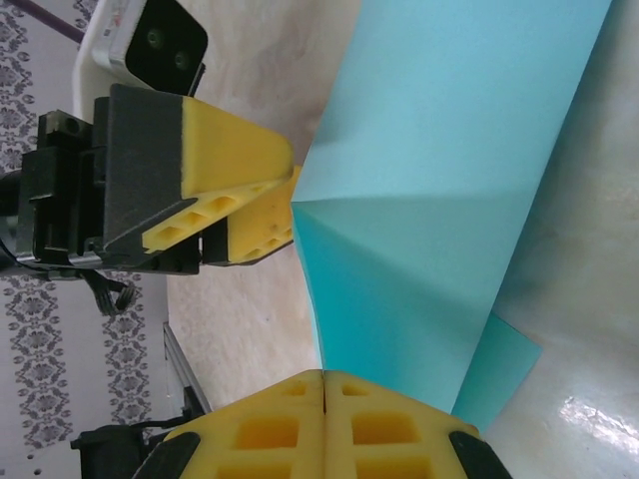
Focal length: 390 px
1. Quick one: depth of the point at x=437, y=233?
11.4 cm.
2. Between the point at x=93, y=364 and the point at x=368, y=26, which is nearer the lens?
The point at x=368, y=26.
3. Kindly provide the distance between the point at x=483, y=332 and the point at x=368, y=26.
11.5 cm.
